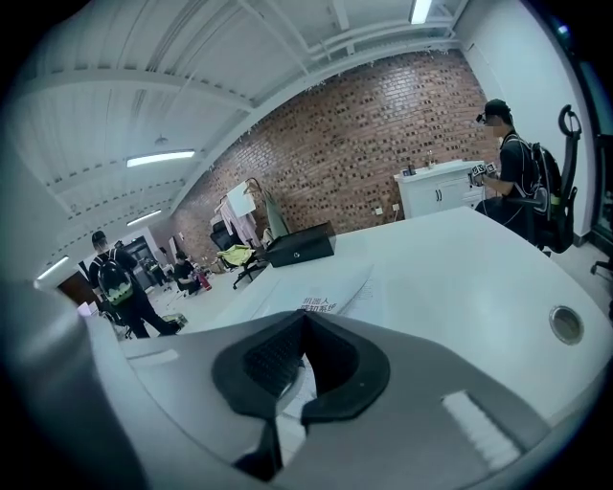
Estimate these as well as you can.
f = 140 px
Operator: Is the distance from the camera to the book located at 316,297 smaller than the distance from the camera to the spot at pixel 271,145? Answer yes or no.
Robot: yes
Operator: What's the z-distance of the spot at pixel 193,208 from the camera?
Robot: ~353 centimetres
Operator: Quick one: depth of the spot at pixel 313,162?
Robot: ~198 centimetres
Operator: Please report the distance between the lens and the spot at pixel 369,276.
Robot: ~31 centimetres
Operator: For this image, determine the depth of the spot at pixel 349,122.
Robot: ~157 centimetres
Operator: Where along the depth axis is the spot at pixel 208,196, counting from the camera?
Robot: ~309 centimetres
